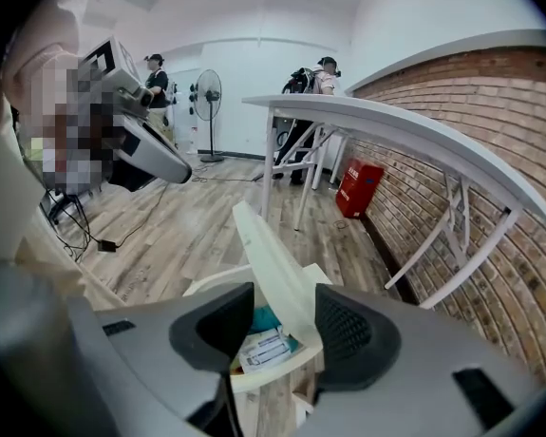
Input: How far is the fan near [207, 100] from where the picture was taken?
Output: 5.6 feet
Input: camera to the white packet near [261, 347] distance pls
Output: 1.2 feet
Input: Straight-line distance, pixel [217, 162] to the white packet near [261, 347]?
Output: 7.9 feet
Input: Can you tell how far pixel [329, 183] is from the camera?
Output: 6.5 feet
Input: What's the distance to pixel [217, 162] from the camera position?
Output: 7.2 feet
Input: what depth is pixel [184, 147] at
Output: 9.2 feet
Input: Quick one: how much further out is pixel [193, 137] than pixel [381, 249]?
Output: 5.2 feet
